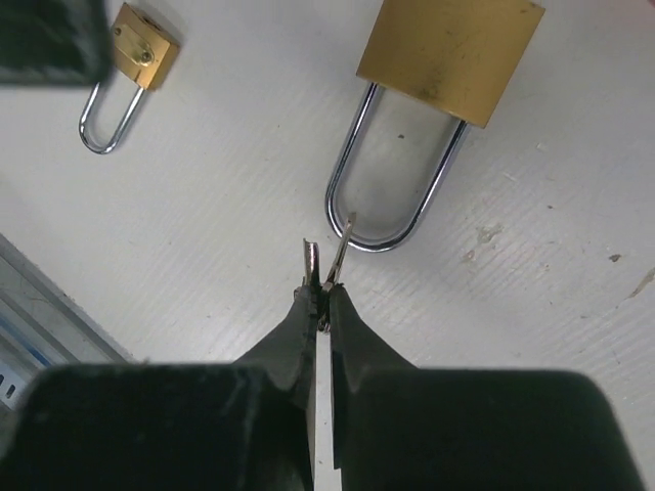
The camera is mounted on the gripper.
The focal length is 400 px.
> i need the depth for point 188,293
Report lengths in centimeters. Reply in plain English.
Looking through the camera, point 188,293 is about 22.5 cm away.
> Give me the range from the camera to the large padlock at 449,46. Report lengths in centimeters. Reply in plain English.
Seen from the camera, the large padlock at 449,46 lies at a depth of 14.8 cm.
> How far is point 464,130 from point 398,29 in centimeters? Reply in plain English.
The straight-line distance between point 464,130 and point 398,29 is 4.8 cm.
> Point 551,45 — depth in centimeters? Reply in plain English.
Looking through the camera, point 551,45 is about 15.4 cm away.
